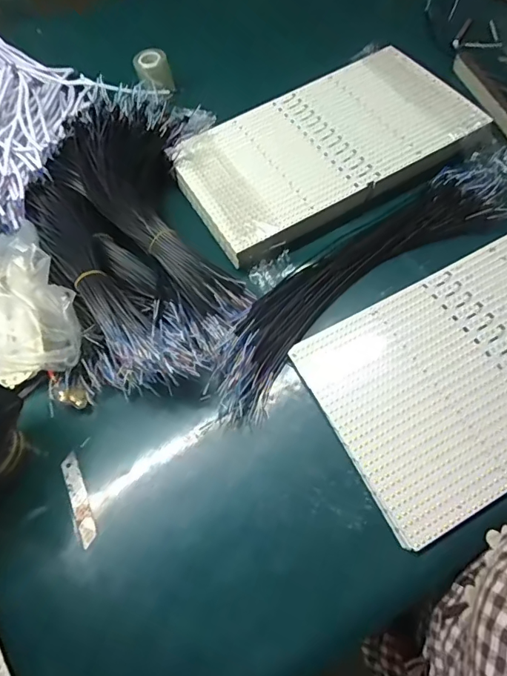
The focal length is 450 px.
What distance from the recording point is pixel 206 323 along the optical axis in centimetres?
52.7

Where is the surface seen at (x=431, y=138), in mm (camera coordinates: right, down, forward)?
(242, -272, 596)

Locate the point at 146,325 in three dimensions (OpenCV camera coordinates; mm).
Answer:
(-116, -14, 497)

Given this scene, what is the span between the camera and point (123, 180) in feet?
1.848

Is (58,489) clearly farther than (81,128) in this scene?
No

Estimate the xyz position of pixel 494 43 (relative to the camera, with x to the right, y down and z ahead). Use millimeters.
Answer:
(389, -476, 699)

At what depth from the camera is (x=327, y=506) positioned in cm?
45.0

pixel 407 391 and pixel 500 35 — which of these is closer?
pixel 407 391

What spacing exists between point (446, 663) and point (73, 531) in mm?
359

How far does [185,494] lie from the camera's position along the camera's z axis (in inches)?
18.52

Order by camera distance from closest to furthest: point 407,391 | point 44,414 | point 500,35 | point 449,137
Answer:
point 407,391 < point 44,414 < point 449,137 < point 500,35

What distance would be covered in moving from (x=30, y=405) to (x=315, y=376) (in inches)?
12.94

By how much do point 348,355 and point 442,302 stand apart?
13.2cm

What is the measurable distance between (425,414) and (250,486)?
0.637 ft

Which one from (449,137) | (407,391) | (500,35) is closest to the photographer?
(407,391)

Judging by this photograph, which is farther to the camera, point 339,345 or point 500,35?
point 500,35

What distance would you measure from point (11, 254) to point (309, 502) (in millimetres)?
455

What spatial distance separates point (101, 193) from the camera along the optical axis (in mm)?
583

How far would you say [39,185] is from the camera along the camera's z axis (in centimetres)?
60.3

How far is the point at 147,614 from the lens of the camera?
42.5 centimetres

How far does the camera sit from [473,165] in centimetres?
60.7

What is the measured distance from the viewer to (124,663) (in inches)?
16.31

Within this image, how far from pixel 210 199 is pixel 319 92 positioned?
0.257 metres
